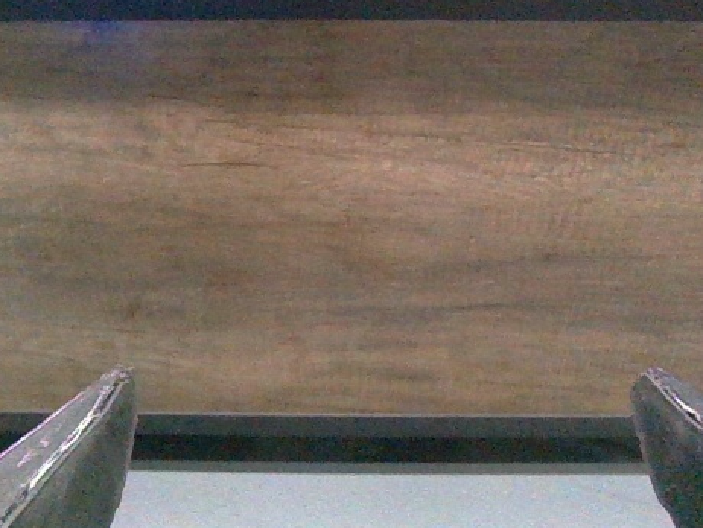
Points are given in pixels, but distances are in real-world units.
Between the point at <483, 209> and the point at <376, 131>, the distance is 108mm.
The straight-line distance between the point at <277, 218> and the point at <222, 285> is 82mm.
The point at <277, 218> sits 485mm from the camera.
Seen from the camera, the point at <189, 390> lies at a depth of 591mm.
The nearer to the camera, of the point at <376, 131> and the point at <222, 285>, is the point at <376, 131>.
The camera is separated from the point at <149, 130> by 445mm.
